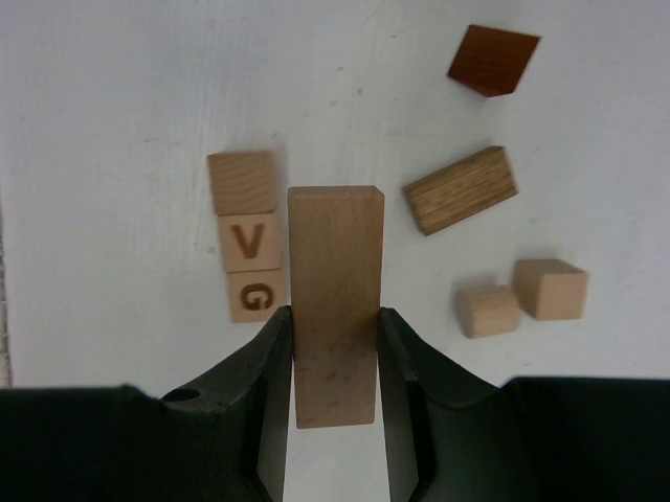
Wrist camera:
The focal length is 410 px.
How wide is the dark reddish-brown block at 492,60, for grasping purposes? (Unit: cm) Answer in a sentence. To grasp the dark reddish-brown block at 492,60, the gripper must open about 3.7 cm.
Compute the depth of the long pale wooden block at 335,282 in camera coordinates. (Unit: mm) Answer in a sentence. Seen from the camera, the long pale wooden block at 335,282 lies at a depth of 135 mm.
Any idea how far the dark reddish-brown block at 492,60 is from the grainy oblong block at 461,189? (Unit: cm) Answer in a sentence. Going straight from the dark reddish-brown block at 492,60 to the grainy oblong block at 461,189 covers 6.9 cm.
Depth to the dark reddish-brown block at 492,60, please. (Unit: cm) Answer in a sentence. The camera sees the dark reddish-brown block at 492,60 at a depth of 21.5 cm.
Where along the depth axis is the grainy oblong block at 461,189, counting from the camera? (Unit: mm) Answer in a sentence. From the viewpoint of this photo, the grainy oblong block at 461,189 is 231 mm away.
